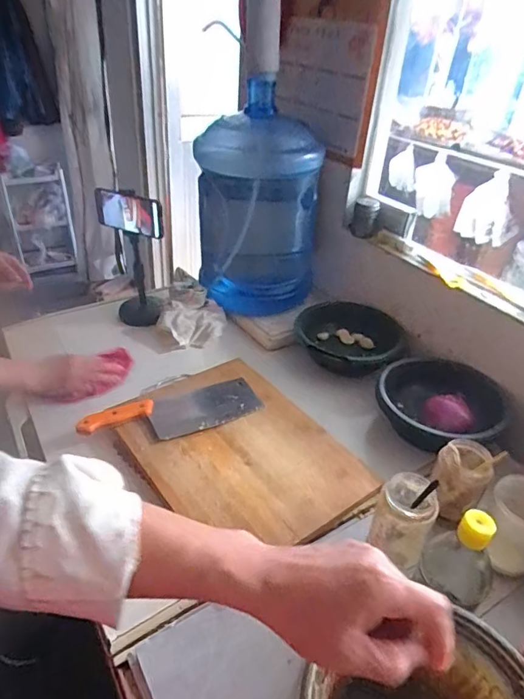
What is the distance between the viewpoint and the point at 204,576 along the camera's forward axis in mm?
320

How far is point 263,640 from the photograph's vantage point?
1.775 ft

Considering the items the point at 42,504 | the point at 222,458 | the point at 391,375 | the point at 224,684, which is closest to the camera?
the point at 42,504

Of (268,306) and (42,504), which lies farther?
(268,306)

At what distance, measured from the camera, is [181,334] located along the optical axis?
1.021 metres

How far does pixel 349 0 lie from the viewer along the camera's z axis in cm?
95.9

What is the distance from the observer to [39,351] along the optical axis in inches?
40.55

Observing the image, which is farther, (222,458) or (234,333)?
(234,333)

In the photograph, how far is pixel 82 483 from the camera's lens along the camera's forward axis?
0.326 m

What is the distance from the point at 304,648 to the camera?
0.309 m

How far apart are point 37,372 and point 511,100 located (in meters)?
2.422

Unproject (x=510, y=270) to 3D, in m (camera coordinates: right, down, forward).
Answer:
(1.194, -0.378, 2.342)

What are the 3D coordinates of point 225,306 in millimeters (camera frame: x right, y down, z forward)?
(-82, -97, 1110)

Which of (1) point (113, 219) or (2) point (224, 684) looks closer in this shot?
(2) point (224, 684)

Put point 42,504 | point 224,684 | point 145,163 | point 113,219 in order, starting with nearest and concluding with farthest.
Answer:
point 42,504 → point 224,684 → point 113,219 → point 145,163

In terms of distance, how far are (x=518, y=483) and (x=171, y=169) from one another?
2177 millimetres

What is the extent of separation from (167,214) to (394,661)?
244.7cm

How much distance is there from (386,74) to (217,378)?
26.09 inches

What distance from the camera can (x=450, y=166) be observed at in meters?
2.345

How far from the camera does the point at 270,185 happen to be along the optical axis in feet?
3.376

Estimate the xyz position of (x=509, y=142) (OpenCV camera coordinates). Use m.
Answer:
(1.125, -0.940, 2.217)

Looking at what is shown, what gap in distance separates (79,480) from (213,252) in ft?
3.015

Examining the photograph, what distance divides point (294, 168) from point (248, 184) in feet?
0.382
